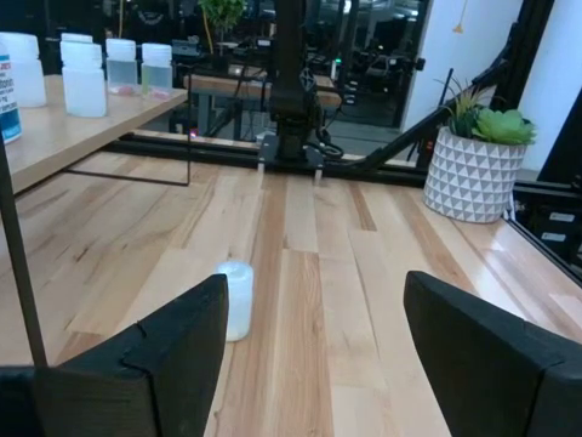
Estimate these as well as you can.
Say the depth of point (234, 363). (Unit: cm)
Depth: 30.0cm.
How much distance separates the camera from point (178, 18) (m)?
The camera is 3.380m from point (178, 18).
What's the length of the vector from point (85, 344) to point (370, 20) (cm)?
416.3cm
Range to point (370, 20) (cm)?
382.2cm from the camera.
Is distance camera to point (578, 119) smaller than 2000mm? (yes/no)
No.
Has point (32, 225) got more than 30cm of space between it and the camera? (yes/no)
Yes.
